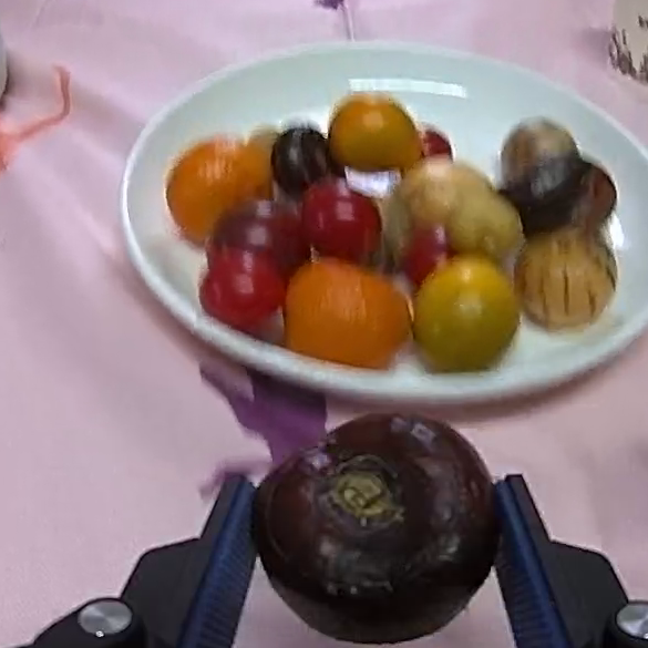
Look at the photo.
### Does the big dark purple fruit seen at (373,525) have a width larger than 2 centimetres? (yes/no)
Yes.

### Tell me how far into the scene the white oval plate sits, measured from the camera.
37.8 centimetres.

